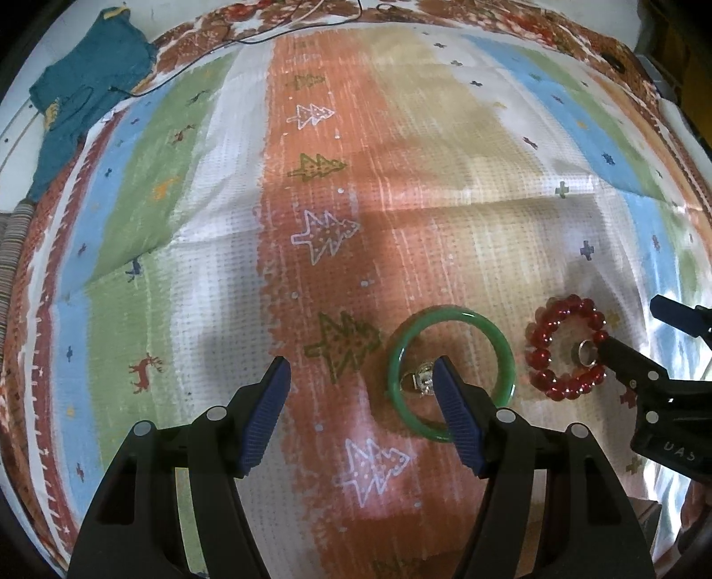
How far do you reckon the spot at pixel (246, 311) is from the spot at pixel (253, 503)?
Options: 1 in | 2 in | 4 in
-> 4 in
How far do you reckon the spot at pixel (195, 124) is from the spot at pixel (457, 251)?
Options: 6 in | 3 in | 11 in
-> 11 in
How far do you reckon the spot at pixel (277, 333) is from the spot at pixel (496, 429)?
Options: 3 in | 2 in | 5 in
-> 5 in
